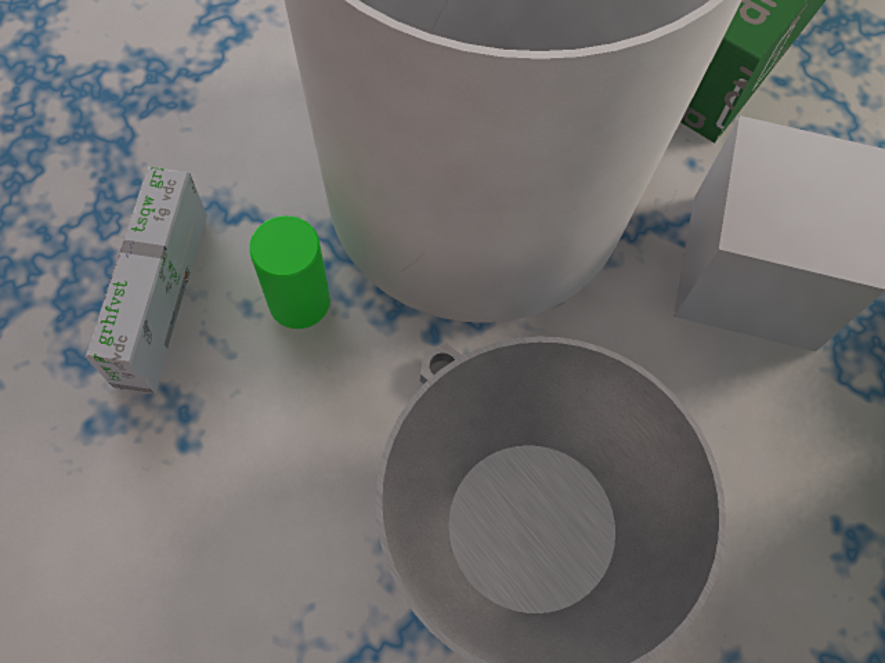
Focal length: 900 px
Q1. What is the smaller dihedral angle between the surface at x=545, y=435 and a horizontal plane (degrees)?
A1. 59 deg

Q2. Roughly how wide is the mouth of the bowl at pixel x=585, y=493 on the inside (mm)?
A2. 103 millimetres

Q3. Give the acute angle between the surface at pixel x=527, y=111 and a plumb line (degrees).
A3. 1 deg

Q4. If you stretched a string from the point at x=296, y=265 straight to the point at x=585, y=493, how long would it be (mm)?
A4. 131 millimetres

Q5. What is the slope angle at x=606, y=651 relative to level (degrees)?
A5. 67 deg

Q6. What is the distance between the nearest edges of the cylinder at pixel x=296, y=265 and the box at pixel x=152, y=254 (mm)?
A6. 33 millimetres

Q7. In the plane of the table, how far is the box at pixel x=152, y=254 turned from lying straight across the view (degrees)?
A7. 81 deg

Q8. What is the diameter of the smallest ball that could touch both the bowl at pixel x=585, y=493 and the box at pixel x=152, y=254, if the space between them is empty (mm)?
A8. 98 millimetres

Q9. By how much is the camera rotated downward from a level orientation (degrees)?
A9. 67 deg

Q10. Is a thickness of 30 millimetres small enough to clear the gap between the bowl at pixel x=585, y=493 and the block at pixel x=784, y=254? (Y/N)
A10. Y

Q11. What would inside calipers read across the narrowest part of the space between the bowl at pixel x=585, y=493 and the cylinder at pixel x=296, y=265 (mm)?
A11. 61 millimetres

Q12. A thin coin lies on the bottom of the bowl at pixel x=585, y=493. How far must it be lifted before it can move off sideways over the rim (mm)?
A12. 46 millimetres

